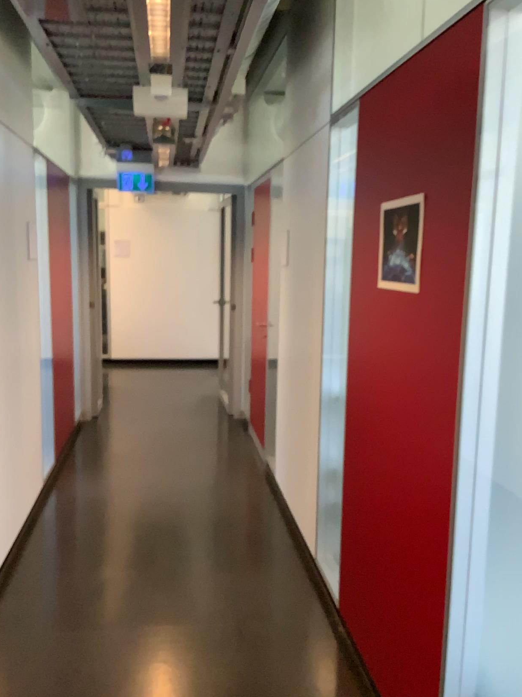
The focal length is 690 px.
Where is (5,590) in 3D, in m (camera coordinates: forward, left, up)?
(3.14, 1.17, -1.11)

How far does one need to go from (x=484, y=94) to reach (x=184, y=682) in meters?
2.19

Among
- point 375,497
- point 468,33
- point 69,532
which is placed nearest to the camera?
point 468,33

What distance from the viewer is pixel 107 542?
3696 mm

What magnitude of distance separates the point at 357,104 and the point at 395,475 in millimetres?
1520

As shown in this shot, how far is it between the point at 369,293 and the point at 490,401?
0.79 m

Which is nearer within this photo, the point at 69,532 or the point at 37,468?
the point at 69,532

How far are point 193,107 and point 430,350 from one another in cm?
219

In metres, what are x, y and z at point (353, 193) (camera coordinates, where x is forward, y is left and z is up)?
(2.64, -0.36, 0.59)

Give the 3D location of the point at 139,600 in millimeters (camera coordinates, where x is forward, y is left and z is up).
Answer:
(3100, 550, -1139)

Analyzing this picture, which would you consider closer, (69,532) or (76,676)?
(76,676)

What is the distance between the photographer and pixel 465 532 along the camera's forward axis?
1.79 metres

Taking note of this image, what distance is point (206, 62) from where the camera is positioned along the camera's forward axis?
266 centimetres

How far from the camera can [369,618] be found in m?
2.38

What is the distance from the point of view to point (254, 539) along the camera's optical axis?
3.81 meters

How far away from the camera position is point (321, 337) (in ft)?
10.5

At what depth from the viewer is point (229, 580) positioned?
3312mm

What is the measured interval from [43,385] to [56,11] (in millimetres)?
2869

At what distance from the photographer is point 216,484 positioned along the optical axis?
4692 mm

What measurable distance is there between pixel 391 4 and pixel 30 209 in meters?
2.22

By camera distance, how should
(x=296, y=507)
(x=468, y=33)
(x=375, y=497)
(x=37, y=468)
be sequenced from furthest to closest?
(x=37, y=468)
(x=296, y=507)
(x=375, y=497)
(x=468, y=33)

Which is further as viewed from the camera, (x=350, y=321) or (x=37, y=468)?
(x=37, y=468)

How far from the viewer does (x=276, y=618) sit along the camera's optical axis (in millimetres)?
2973
